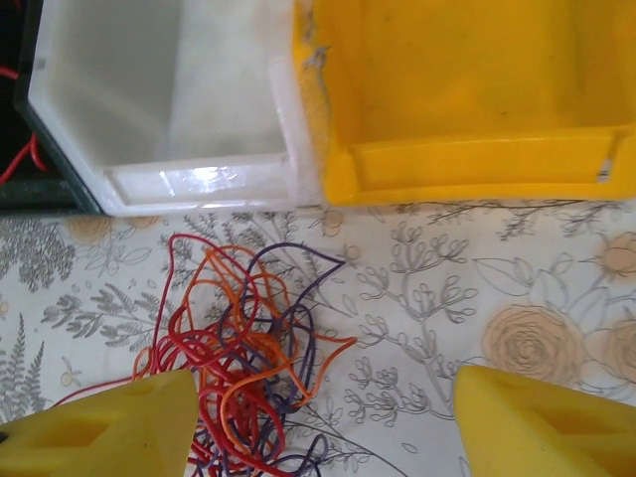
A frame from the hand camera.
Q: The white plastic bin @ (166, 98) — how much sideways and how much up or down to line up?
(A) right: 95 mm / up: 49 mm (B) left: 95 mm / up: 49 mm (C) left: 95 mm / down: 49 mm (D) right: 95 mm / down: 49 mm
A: B
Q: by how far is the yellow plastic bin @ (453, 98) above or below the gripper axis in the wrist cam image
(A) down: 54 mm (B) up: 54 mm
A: B
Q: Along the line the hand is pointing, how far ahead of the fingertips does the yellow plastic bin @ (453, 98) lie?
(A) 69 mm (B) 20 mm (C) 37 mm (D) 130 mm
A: D
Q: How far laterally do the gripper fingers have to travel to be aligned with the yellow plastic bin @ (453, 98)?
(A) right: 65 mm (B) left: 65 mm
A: A
